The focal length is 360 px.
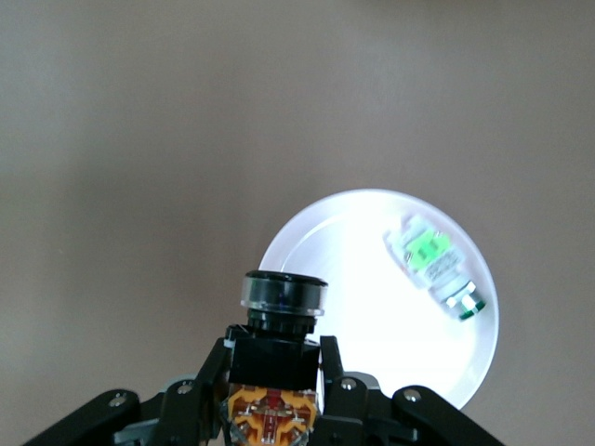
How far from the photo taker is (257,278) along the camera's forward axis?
0.14 m

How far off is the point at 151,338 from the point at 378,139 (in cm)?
26.2

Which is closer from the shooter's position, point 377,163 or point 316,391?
point 316,391

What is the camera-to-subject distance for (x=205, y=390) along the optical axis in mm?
119

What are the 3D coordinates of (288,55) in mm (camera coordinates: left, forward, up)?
(11, 356, 168)

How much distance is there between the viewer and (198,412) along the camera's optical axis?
0.10 m

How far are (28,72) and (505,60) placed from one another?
0.49 metres

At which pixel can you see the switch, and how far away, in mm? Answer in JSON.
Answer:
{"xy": [277, 348], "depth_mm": 130}

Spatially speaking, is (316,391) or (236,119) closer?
(316,391)

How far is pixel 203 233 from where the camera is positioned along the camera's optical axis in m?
0.32

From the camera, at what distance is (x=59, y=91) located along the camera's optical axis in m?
0.37

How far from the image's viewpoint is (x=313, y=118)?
33.6 cm

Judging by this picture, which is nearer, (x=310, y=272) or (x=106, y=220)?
(x=310, y=272)

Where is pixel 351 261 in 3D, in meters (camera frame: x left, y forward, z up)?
(-0.043, 0.298, -0.031)

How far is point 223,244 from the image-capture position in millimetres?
314

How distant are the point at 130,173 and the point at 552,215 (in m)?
0.38

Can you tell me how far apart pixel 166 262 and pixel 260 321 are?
20.7 centimetres

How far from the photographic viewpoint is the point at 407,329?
0.919ft
